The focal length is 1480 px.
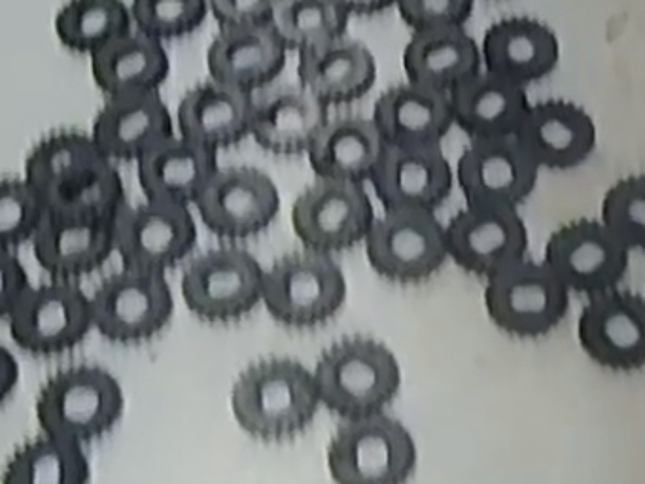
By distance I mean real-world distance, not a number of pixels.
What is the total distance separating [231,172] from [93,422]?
0.129ft

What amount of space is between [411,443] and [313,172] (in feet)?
0.136

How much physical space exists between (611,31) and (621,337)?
0.048m

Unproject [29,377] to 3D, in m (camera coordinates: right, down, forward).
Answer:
(-0.038, 0.018, 0.196)

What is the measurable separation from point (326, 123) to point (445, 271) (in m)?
0.028

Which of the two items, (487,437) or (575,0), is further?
(575,0)

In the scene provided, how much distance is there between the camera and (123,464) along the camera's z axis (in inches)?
7.45

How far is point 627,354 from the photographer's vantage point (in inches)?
7.42

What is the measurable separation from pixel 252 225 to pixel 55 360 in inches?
1.23

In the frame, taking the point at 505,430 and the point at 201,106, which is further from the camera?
the point at 201,106

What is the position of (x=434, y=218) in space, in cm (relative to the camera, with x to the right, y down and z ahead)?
(1.5, -0.3, 19.9)

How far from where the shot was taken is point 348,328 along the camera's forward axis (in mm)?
193

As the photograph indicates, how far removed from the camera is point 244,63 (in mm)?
214

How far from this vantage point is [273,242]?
0.658 feet

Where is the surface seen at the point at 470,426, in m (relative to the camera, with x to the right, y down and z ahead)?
(0.019, 0.023, 0.186)

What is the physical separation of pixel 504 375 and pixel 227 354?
0.118 feet

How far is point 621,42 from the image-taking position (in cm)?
21.0

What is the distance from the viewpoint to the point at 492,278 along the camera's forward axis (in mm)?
194

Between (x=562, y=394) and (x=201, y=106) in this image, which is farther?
(x=201, y=106)

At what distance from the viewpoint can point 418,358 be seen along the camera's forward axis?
191 mm

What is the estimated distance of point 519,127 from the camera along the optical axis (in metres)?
0.205
